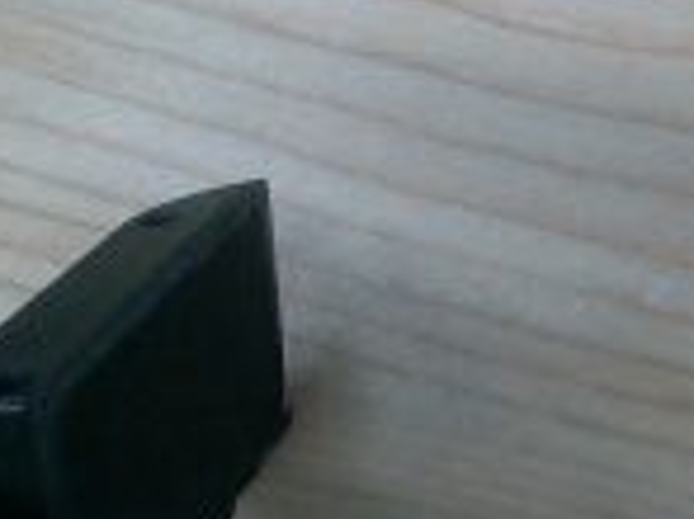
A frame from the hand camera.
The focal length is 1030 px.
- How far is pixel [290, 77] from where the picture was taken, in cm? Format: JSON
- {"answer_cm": 12.3}
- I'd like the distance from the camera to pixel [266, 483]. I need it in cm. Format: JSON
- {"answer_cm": 10.4}
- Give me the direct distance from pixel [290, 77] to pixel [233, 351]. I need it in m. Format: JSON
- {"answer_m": 0.046}
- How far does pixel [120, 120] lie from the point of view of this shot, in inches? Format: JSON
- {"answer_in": 4.9}
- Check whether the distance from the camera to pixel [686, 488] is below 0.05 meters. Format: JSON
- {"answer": false}
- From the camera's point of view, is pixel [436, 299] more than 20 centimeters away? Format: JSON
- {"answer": false}
